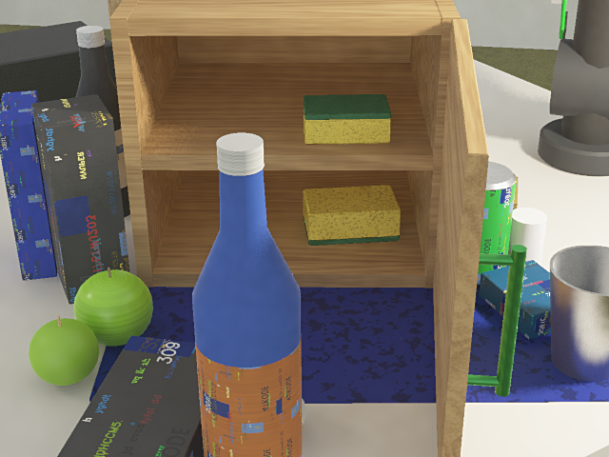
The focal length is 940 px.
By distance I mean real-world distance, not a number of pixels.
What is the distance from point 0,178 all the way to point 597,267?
0.788 meters

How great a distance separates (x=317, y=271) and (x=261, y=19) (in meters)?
0.282

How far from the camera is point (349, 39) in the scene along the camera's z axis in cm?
117.3

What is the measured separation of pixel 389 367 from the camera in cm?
88.5

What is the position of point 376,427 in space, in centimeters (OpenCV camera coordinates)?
(6.2, 17.3, 81.0)

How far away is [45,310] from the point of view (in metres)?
0.975

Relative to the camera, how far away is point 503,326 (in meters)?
0.687

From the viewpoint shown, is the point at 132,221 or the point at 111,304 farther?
the point at 132,221

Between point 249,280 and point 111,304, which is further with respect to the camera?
point 111,304

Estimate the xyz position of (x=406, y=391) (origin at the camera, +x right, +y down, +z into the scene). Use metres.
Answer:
(0.093, 0.149, 0.853)

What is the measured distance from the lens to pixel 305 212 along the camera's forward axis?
1071 mm

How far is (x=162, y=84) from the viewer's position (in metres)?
1.066

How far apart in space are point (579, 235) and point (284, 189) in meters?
0.364

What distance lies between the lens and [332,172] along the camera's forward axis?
122.7cm

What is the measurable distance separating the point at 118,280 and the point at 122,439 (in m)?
0.219

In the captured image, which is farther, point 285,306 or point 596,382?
point 596,382

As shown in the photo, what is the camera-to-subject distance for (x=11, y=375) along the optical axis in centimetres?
87.9
